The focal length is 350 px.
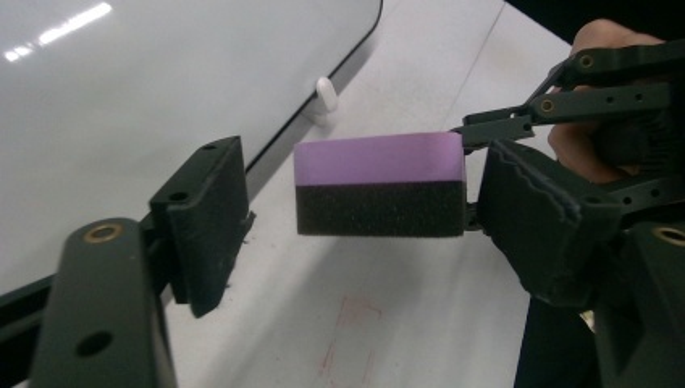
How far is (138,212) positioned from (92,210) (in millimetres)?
16

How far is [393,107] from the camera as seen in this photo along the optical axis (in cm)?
27.6

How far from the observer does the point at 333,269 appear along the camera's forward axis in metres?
0.20

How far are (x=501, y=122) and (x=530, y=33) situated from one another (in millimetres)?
325

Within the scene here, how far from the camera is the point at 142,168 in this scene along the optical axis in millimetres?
135

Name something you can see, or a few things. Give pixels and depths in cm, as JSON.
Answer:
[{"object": "eraser", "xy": [380, 186], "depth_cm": 12.6}]

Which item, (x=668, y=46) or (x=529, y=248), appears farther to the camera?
(x=668, y=46)

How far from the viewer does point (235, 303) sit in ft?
0.58

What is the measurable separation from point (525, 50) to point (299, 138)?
0.29m

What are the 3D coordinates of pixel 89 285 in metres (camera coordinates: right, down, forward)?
(-0.044, 0.016, 0.061)

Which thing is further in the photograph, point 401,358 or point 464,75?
point 464,75

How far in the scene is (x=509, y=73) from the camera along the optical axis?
34.8 centimetres

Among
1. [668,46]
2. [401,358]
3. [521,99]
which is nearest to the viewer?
[668,46]

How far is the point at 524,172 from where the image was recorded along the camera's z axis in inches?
3.53

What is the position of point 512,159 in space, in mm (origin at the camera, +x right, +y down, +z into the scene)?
(47, -10, 96)

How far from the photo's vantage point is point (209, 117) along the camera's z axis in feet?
0.52

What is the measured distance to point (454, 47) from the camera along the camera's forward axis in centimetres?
33.6

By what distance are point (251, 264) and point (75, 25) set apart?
0.13 metres
